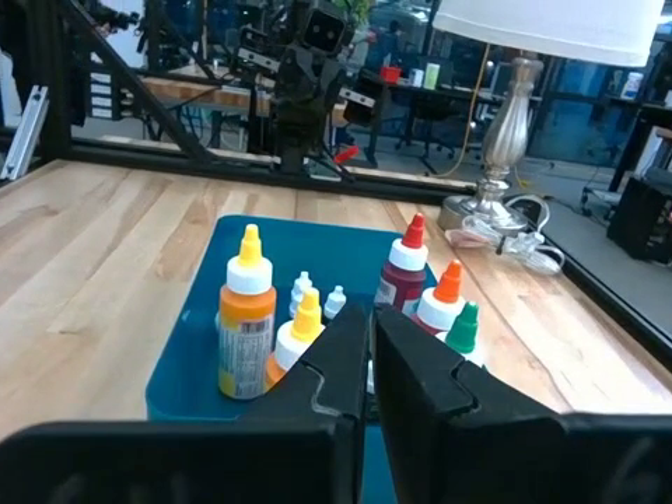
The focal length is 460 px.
1. How wide is the yellow bottle seen at column 247, row 293 from the gripper's point of view? Measure in mm.
32
2. In the actual world, the red-capped food coloring bottle seen at column 402, row 277 is how far from the blue tray seen at column 340, row 252? Measure in mm.
143
3. Check which of the yellow cap seen at column 305, row 322 and the yellow bottle seen at column 247, row 293 is farther from the camera.
yellow bottle
